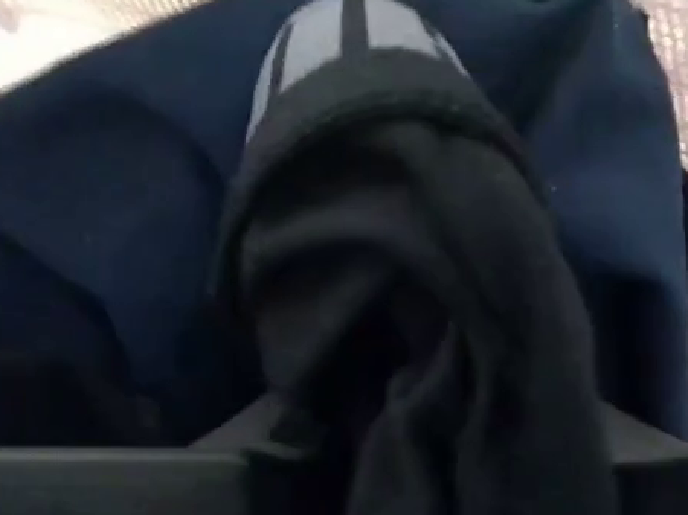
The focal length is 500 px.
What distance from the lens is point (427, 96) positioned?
6.5 centimetres

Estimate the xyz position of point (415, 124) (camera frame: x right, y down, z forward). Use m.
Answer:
(0.009, -0.017, 0.064)

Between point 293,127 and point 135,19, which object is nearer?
point 293,127

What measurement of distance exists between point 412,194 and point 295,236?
0.017 m

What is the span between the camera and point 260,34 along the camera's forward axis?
0.393 feet

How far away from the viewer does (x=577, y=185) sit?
0.348 feet

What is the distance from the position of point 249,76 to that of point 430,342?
8.2cm

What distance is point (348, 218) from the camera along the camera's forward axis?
6.5cm

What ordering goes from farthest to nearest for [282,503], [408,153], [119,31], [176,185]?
[119,31]
[176,185]
[408,153]
[282,503]

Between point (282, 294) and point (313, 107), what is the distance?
27 mm

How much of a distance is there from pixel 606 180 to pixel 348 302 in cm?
7.3

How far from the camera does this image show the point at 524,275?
55mm

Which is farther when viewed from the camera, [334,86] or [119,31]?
[119,31]

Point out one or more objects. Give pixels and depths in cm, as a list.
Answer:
- black garment (414, 323): 6.5 cm

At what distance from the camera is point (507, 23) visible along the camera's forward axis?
0.368 ft

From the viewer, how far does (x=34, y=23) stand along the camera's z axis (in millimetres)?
182

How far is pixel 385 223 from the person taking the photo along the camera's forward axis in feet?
0.206

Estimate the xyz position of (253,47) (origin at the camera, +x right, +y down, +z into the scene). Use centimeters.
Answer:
(-2.1, -5.0, 11.9)
